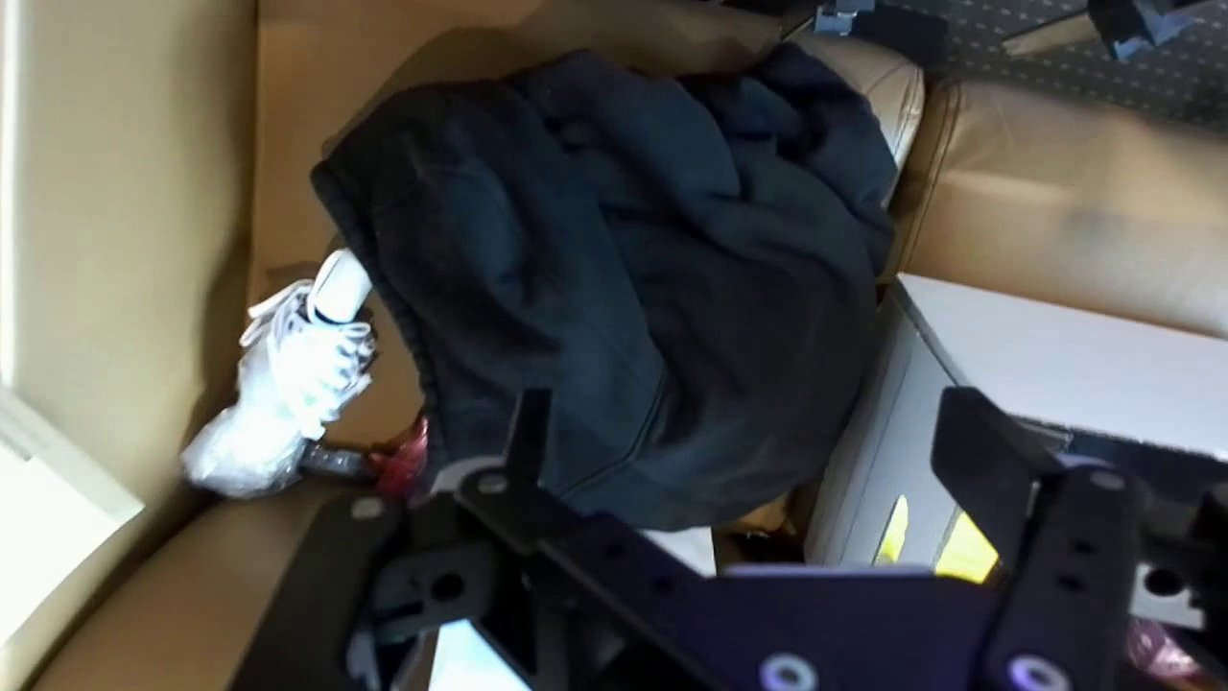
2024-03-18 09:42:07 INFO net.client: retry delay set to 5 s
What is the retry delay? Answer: 5 s
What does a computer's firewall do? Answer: A firewall filters network traffic, blocking connections that its rules don't allow.
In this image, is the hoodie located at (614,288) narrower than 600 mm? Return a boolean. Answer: true
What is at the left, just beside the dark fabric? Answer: A bundled white cable
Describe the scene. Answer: A crumpled dark garment lies on a tan, leather-like couch. A bundled white cable and a white box with yellow markings are nearby, and black gripper parts fill the bottom of the view.
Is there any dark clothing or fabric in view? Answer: Yes, a crumpled piece of dark fabric is in view.
